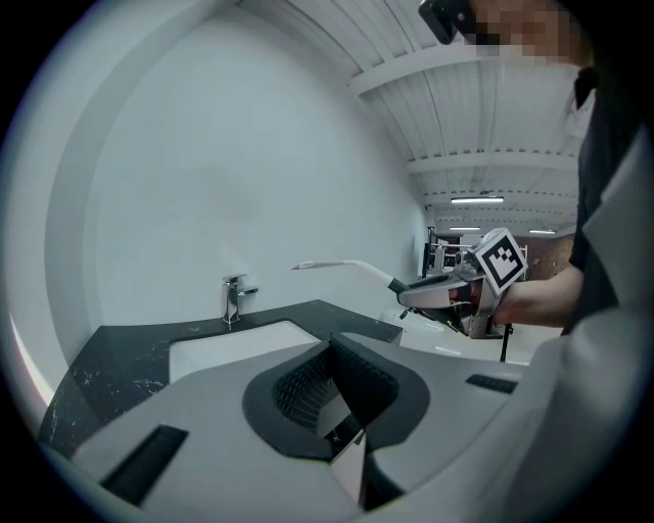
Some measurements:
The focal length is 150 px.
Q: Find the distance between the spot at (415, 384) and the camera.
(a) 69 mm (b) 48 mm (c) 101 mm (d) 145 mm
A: (b)
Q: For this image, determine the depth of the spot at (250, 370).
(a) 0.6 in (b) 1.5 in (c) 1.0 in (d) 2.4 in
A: (d)
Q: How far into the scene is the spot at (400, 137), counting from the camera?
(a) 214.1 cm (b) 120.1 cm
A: (a)
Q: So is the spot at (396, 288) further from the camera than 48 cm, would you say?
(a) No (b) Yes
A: (a)
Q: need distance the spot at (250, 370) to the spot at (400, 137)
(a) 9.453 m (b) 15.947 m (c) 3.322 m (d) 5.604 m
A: (c)
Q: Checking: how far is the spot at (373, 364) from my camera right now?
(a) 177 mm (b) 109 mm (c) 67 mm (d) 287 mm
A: (c)
